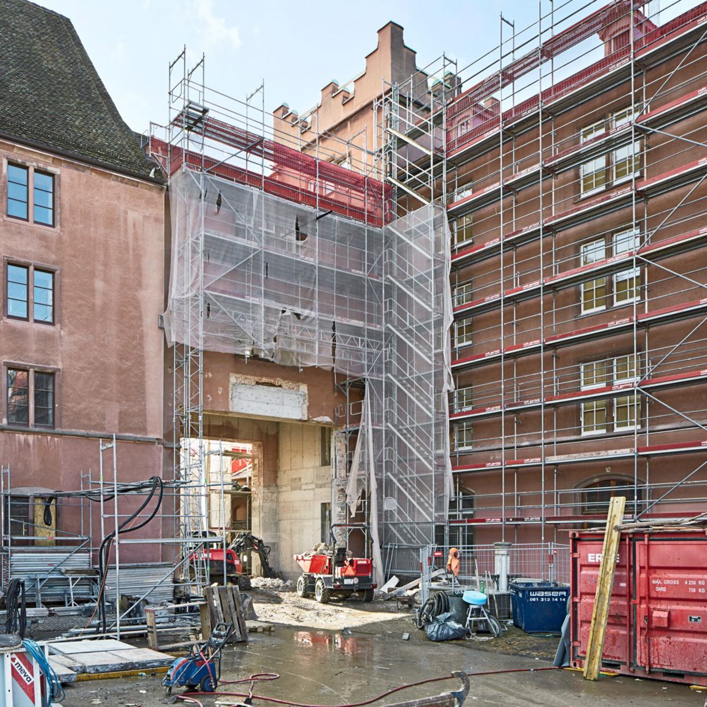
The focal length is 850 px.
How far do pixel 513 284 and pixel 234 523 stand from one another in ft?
70.6

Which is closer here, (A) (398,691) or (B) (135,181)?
(A) (398,691)

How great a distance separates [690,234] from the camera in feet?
68.4

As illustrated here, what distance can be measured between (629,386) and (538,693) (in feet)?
39.3

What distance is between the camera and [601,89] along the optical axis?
80.2 ft

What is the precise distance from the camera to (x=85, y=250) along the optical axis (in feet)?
76.4

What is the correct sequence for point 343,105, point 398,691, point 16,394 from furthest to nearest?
point 343,105
point 16,394
point 398,691

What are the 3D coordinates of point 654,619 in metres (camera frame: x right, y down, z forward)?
(4.20, 3.70, 11.88)

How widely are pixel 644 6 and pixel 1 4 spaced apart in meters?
19.7

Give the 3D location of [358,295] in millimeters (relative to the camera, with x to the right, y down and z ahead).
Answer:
(192, -2022, 29859)

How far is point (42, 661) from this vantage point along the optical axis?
7.98 m

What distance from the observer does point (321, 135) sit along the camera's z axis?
3391 cm

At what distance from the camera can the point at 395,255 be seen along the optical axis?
29828mm

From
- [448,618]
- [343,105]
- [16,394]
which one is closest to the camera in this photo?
[448,618]

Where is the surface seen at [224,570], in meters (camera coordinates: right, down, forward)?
(-2.79, 4.70, 18.47)

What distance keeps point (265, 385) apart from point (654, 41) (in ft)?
49.6

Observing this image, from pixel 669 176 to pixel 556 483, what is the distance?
8.76 m

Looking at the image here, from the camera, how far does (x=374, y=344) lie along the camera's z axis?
96.8ft

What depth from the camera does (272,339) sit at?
26812 mm

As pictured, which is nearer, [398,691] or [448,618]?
[398,691]

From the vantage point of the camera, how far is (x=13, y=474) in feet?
68.8

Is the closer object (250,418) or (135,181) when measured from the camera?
(135,181)

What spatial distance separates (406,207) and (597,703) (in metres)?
22.9
